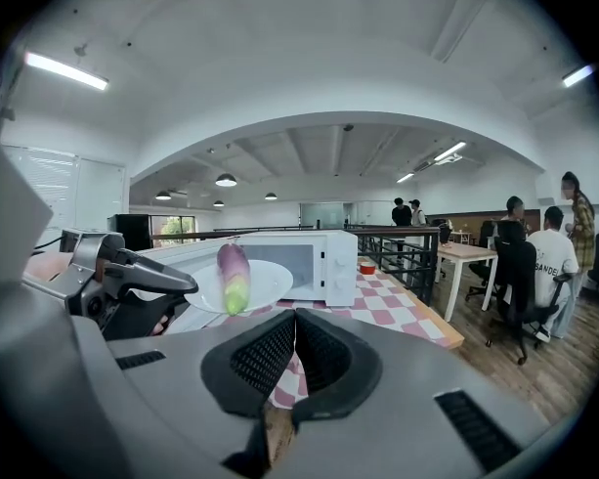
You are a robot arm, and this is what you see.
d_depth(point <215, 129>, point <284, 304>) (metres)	0.91
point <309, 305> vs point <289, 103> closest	point <309, 305>
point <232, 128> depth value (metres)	1.42
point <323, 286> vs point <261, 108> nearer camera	point <323, 286>
